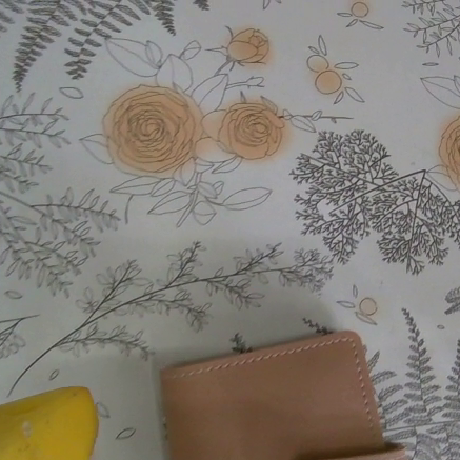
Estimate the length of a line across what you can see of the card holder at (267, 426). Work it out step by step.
Physical size ≈ 7.4 cm
Edges: (170, 444), (378, 417)
Size in the image = √((378 - 170)² + (444 - 417)²) = 210 px
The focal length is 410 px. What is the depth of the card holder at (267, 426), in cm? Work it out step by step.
Depth = focal length · physical size / size in the image = 410 · 7.4 / 210 = 14.4 cm
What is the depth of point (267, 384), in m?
0.145
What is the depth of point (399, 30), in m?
0.196
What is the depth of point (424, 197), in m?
0.185
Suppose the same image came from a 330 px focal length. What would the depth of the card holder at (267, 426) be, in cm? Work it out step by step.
Depth = focal length · physical size / size in the image = 330 · 7.4 / 210 = 11.6 cm
